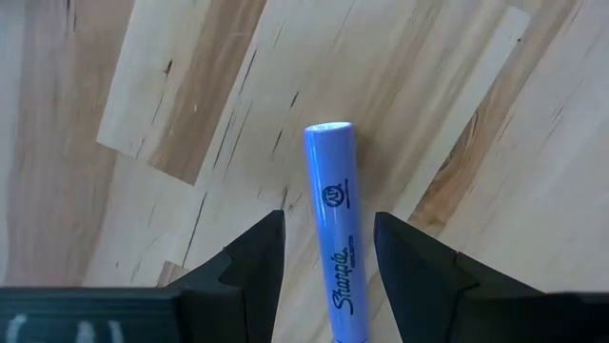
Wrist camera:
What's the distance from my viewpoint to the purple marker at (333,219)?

roughly 11.3 cm

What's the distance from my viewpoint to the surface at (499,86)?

roughly 11.4 cm

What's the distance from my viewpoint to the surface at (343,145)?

roughly 10.9 cm

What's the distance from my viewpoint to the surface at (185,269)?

roughly 14.2 cm

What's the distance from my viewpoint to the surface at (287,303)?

roughly 14.5 cm

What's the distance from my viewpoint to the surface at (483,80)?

roughly 11.4 cm

